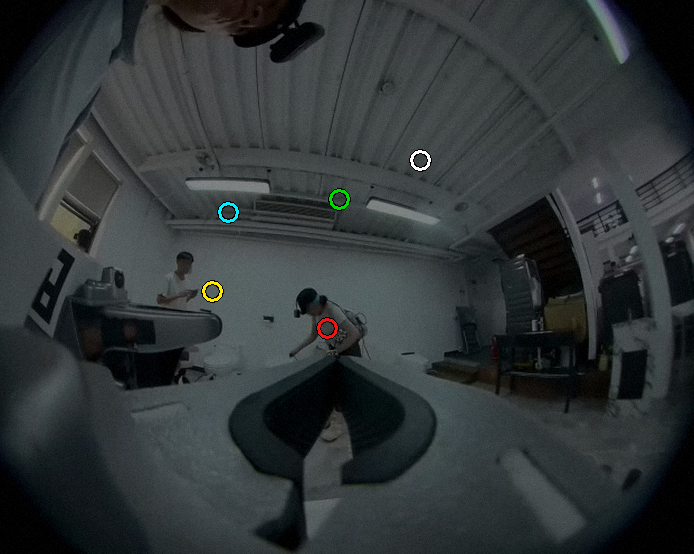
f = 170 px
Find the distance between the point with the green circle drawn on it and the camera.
Roughly 2.26 meters.
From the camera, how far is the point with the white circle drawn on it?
Roughly 1.71 meters.
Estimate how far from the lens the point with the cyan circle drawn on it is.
Roughly 2.45 meters.
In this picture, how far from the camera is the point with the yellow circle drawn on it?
Roughly 2.49 meters.
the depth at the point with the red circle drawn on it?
Roughly 1.46 meters.
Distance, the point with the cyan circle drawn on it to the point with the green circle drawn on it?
Roughly 1.96 meters.
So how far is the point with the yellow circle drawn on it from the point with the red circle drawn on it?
Roughly 2.42 meters.
